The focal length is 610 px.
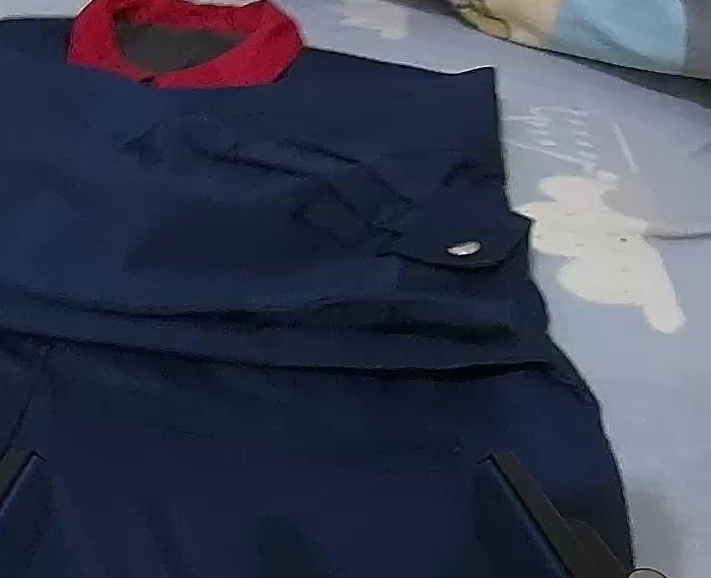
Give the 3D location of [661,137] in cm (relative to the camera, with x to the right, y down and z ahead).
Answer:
(28.3, -13.5, 49.2)

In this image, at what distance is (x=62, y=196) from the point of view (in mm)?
289

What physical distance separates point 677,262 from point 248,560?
33.4 centimetres

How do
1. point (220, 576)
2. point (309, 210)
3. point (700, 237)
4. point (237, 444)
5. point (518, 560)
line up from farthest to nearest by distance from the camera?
point (700, 237) > point (309, 210) > point (237, 444) > point (220, 576) > point (518, 560)

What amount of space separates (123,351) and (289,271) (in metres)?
0.088

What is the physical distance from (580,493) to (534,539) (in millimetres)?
178

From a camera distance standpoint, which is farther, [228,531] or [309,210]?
[309,210]

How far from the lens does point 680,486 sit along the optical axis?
26.4cm

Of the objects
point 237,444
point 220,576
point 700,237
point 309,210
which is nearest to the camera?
point 220,576

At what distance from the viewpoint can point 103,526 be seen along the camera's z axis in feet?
0.657

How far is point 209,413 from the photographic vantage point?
0.792ft

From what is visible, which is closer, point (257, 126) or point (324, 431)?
point (324, 431)

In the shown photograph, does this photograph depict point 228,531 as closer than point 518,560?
No

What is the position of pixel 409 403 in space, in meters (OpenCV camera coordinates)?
(0.024, 0.050, 0.262)

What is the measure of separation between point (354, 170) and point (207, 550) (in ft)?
0.688

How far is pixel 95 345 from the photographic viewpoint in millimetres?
251

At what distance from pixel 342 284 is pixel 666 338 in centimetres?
19.9

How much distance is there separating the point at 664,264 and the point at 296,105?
0.267 m

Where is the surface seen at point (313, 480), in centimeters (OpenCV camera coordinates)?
(-1.5, 7.5, 23.0)

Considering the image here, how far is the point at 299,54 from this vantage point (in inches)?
16.92

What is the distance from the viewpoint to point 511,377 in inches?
10.79

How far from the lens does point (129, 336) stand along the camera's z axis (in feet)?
0.834

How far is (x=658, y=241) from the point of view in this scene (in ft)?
1.271
